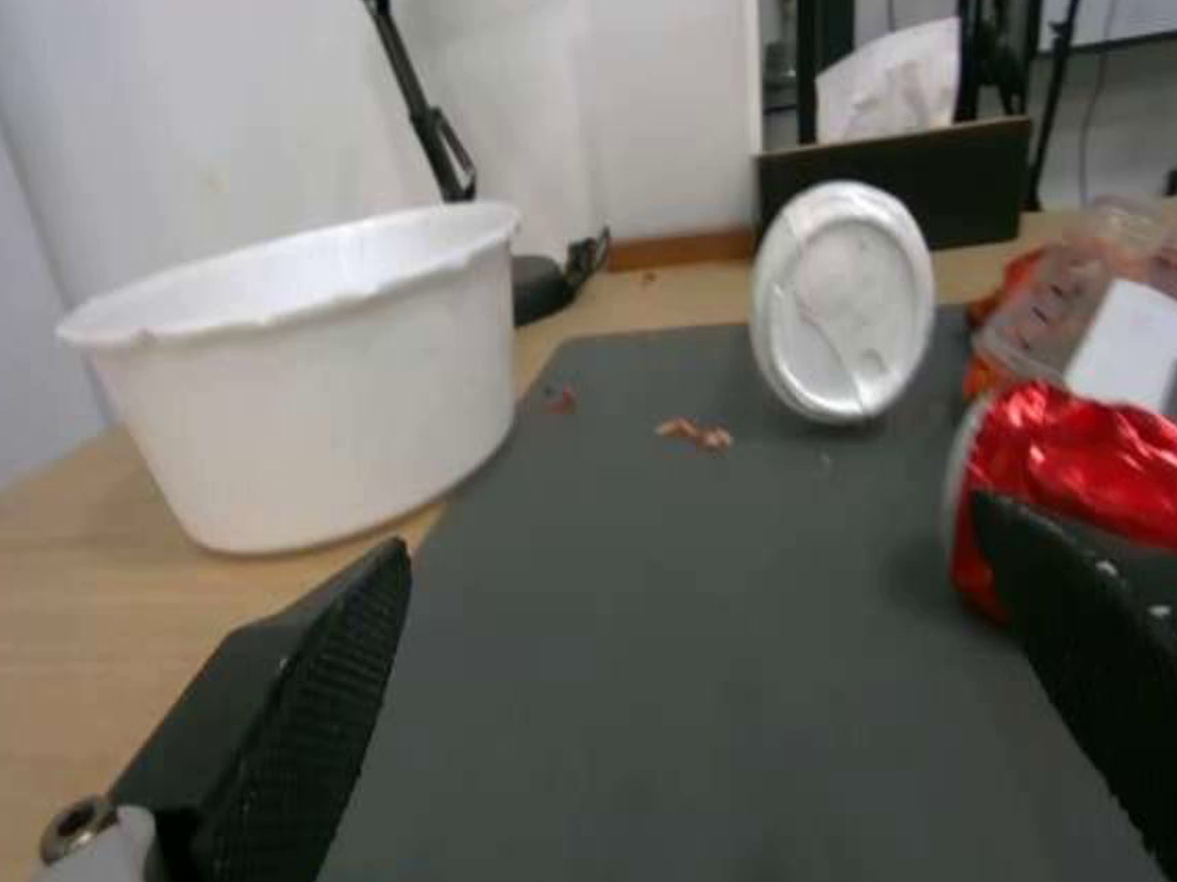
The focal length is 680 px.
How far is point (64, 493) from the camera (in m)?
0.43
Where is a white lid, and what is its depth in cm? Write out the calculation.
Pixel: (844, 278)
Opposite edges: (753, 302), (933, 302)
Apparent size = 933 − 753 = 180 px
True size ≈ 8.3 cm
Depth = focal length × true size ÷ apparent size = 680 × 8.3 ÷ 180 = 31.4 cm
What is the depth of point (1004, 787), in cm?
17.6
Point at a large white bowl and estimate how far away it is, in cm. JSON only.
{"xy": [302, 384], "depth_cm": 29.0}
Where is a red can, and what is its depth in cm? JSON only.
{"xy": [1122, 468], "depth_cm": 18.8}
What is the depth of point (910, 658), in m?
0.22
